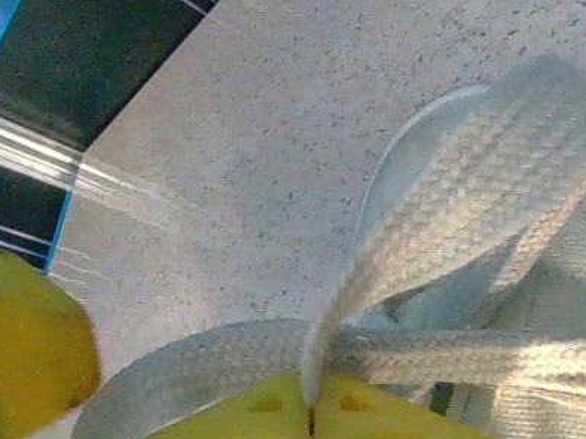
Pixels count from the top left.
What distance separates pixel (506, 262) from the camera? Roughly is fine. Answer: approximately 4 inches
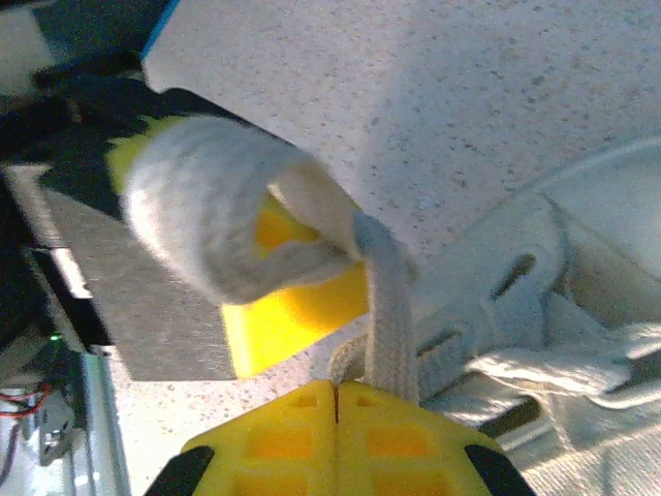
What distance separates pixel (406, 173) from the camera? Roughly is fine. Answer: approximately 8 inches
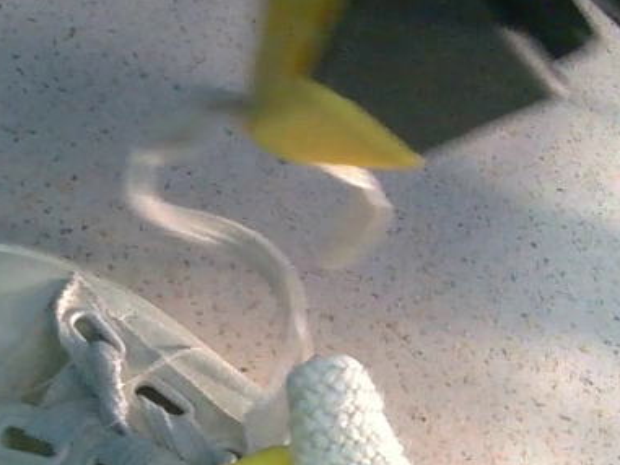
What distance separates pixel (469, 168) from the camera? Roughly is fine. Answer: approximately 14 inches
